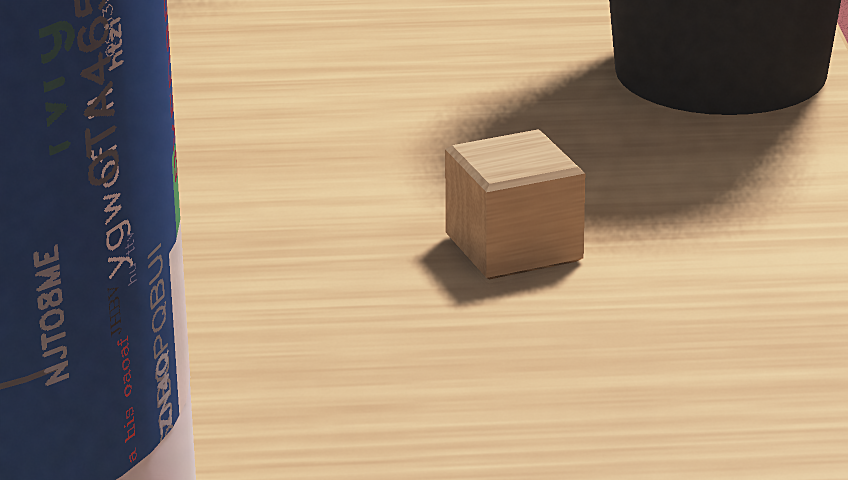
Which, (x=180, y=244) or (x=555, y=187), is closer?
(x=180, y=244)

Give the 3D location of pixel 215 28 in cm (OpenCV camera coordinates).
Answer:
(-5.2, -5.3, 64.3)

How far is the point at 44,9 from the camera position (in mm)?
346

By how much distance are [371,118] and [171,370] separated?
0.676ft

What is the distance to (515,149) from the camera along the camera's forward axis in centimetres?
52.9

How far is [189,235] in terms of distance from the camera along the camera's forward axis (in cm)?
54.4

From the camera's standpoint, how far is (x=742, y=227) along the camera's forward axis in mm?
544

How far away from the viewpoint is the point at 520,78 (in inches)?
24.16

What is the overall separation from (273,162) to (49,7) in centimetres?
22.9

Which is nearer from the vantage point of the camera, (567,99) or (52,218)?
(52,218)

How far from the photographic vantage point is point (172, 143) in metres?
0.389

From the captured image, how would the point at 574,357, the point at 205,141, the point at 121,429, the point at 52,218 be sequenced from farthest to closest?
the point at 205,141 > the point at 574,357 > the point at 121,429 > the point at 52,218

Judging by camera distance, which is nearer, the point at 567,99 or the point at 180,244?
the point at 180,244

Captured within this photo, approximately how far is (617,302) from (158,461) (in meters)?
0.145

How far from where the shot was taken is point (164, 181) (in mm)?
384

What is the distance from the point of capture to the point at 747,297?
20.35 inches

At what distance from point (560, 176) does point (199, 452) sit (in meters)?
0.100

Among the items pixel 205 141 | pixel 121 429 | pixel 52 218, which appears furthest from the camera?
pixel 205 141

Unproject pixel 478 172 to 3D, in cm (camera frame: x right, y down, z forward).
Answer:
(1.1, -1.4, 51.9)

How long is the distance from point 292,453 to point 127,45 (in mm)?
124

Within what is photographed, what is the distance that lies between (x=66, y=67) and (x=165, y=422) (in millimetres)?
68

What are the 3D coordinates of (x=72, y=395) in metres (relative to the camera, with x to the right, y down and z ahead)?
(-0.051, 0.023, 0.374)

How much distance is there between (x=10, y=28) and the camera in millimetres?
344
